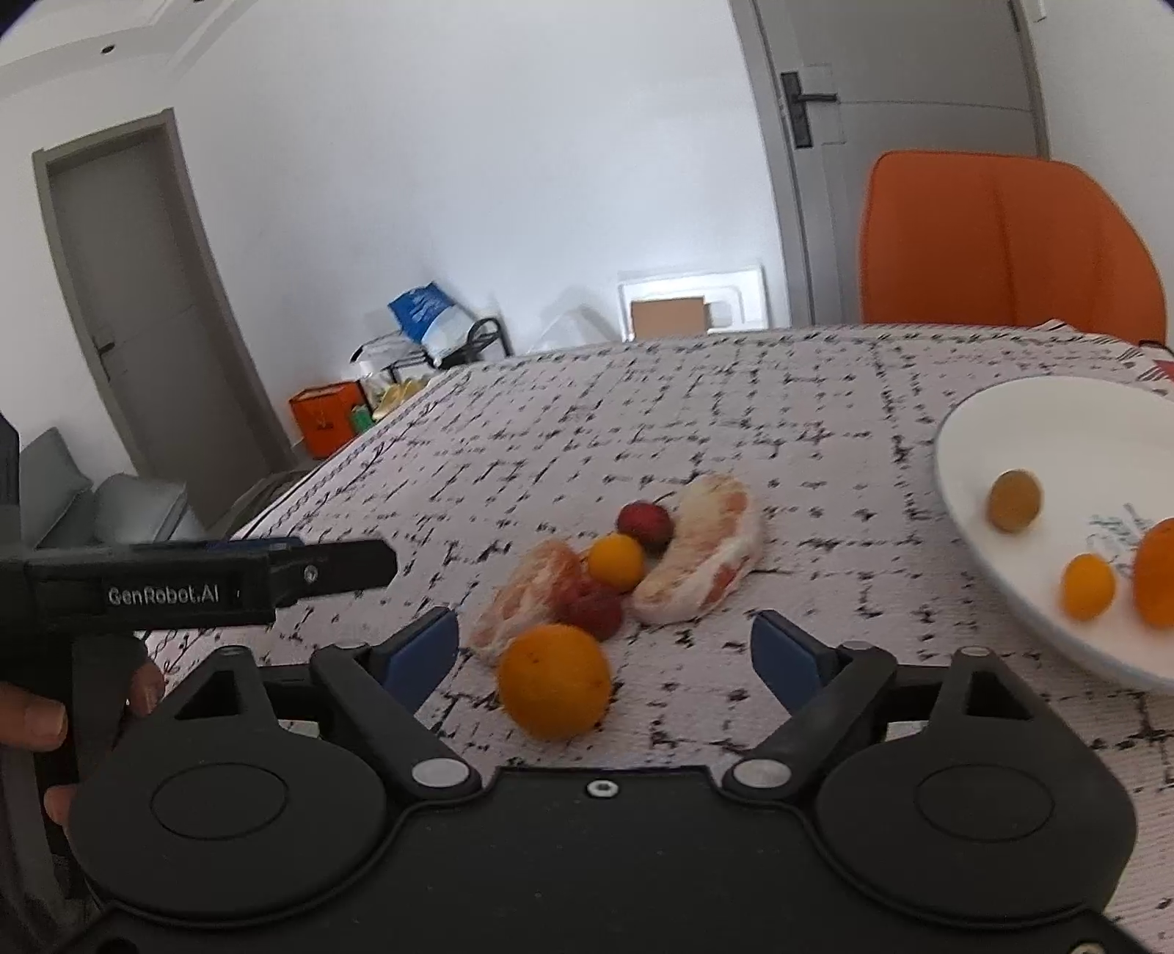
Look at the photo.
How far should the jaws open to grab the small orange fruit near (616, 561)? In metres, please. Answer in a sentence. The small orange fruit near (616, 561) is approximately 0.026 metres in width.
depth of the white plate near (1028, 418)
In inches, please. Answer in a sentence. The white plate near (1028, 418) lies at roughly 8.4 inches from the camera.
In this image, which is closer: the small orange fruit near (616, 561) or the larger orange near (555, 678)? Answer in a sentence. The small orange fruit near (616, 561) and the larger orange near (555, 678) differ in depth, and the closer of them is the larger orange.
